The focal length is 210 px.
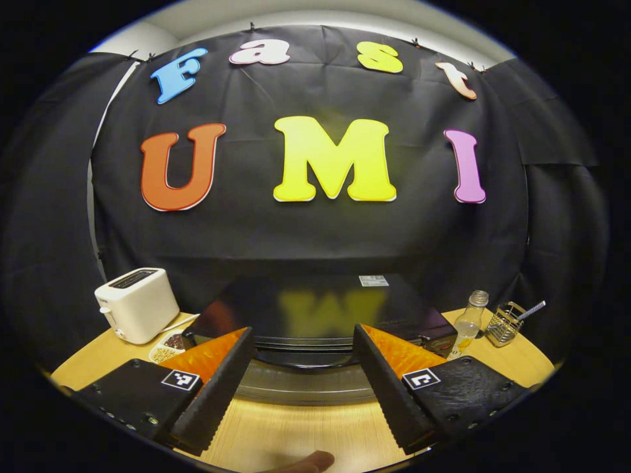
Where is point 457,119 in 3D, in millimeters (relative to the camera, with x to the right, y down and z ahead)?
(476, -440, 470)

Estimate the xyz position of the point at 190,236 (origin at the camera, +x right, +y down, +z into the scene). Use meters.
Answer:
(-0.338, -0.003, 0.497)

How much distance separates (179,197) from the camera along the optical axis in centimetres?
48.3

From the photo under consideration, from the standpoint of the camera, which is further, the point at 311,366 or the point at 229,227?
the point at 229,227

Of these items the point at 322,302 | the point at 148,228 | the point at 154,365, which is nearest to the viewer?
the point at 154,365

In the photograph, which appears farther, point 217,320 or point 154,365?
point 217,320

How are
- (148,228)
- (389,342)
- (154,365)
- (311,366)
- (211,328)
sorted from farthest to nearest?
(148,228) > (211,328) > (311,366) > (389,342) > (154,365)

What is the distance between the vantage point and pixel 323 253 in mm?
521

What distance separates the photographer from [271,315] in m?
0.230

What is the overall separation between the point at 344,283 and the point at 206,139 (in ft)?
1.817

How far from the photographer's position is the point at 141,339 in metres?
0.284

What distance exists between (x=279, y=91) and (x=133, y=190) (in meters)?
0.563

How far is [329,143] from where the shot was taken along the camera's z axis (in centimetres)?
50.3

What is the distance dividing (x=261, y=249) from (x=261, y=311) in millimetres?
291

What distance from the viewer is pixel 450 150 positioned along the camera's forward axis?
49.6 centimetres

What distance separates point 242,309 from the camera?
0.791 feet

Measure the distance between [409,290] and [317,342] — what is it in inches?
7.14

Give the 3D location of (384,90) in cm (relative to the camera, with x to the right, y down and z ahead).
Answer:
(23.3, -54.5, 50.1)

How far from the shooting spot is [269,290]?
30.2 centimetres

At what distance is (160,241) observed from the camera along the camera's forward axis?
0.489 meters

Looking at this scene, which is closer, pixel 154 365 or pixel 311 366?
pixel 154 365

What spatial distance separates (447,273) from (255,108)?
2.635 ft

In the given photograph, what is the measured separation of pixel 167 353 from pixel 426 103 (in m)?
1.044
